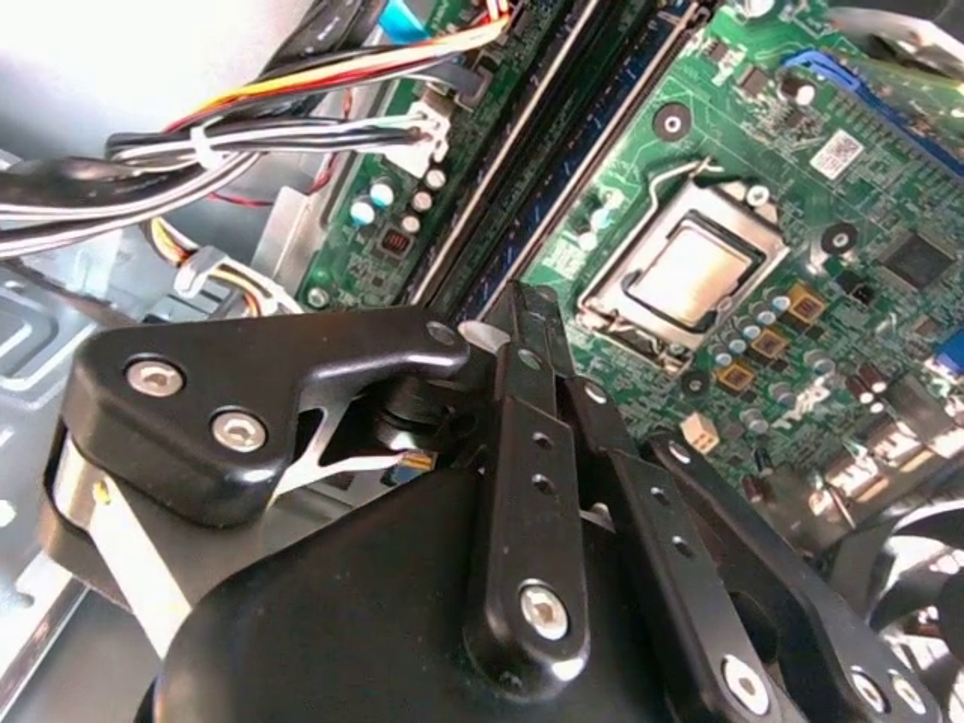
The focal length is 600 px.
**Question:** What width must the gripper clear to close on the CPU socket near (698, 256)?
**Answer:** Close to 6.7 centimeters.

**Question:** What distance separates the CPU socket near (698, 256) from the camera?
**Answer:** Depth: 20.7 centimeters.

